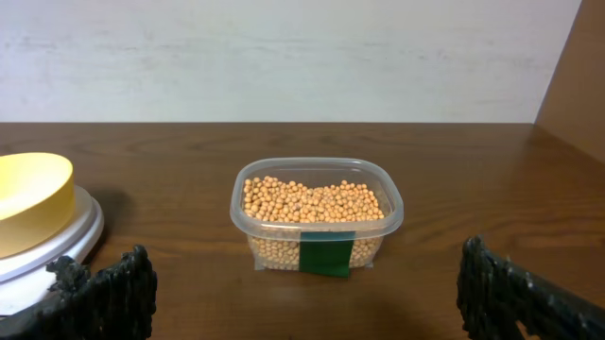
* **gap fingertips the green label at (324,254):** 18 cm
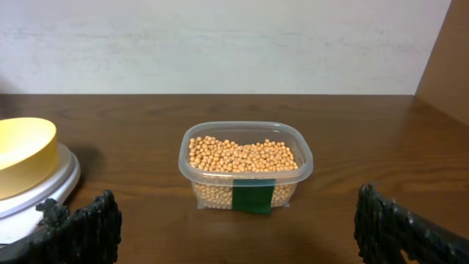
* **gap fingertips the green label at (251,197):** 18 cm
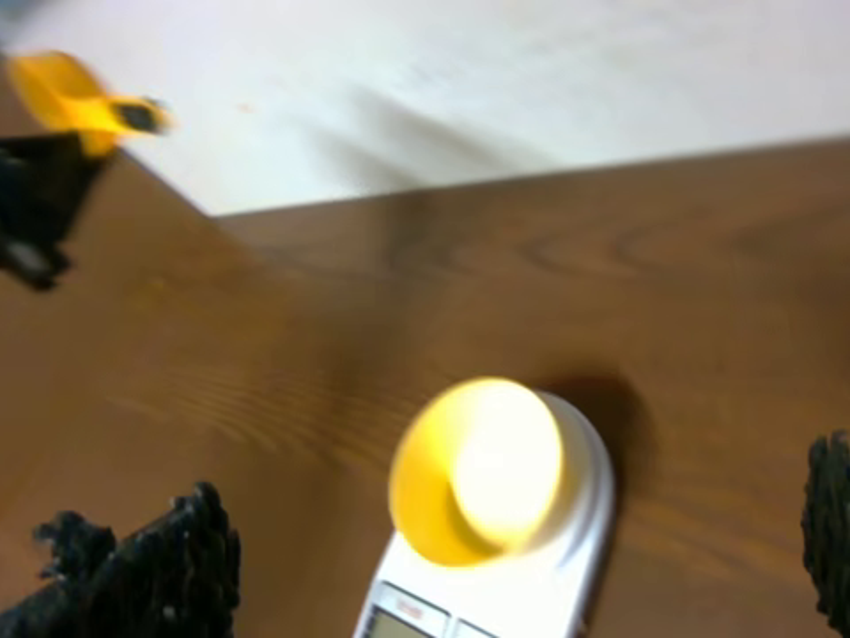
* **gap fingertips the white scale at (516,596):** 29 cm
